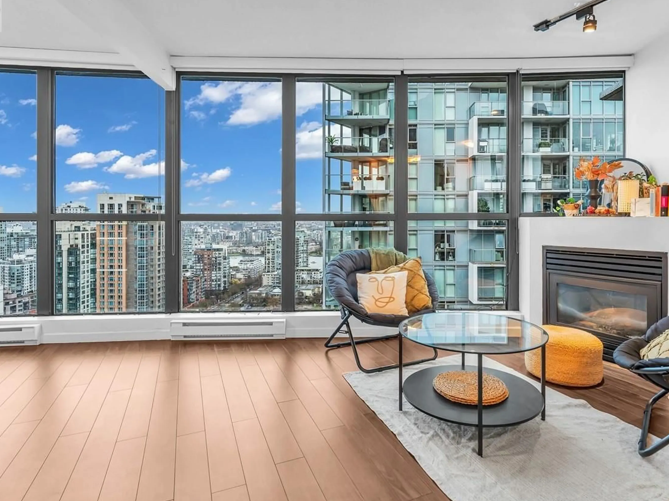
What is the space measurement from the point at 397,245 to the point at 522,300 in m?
1.30

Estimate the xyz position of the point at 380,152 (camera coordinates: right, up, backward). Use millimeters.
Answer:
(477, 990, -3860)

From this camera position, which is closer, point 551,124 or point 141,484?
point 141,484

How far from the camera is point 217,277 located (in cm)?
407

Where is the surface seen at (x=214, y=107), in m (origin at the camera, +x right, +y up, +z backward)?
(-1.14, 1.41, -3.93)

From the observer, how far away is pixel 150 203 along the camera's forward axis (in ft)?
13.0

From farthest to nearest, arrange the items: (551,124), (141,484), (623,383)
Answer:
(551,124)
(623,383)
(141,484)

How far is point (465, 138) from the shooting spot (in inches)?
148

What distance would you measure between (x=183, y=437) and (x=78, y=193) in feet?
9.11

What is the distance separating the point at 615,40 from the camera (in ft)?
9.69

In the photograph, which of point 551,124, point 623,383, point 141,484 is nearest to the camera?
point 141,484

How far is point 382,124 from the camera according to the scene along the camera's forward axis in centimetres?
384

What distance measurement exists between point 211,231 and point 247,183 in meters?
0.57

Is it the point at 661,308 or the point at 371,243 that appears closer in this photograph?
the point at 661,308

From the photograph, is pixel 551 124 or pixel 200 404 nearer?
pixel 200 404

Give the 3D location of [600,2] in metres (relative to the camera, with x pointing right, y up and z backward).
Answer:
(1.78, 1.66, -2.36)

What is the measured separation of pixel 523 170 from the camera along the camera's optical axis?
12.0 feet

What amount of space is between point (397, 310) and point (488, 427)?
4.53ft

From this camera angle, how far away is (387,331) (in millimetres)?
3772

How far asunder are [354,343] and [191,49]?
2.90m

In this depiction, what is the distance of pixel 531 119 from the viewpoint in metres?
3.58

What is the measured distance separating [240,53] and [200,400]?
9.37ft

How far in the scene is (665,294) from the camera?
260cm
